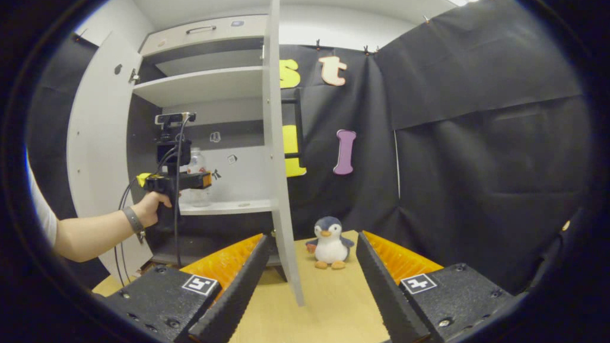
(1) Please report the distance between the lens and the toy penguin at (330,242).
Solution: 728 millimeters
(2) Verify: the point at (365,156) has smaller depth from the camera than the point at (212,113). Answer yes or no.
Solution: no
(3) Which is more close to camera, the point at (251,99) or the point at (390,118)?
Solution: the point at (251,99)
(4) Estimate the distance between the camera and the point at (295,17).
Solution: 1091 millimeters
